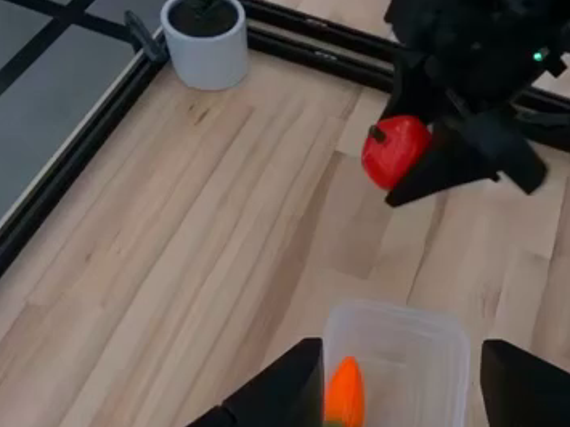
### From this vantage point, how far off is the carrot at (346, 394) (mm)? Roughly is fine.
About 451 mm.

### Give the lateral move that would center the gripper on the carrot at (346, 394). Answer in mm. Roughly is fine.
22 mm left.

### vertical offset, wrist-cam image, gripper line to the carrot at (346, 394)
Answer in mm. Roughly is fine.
193 mm down.

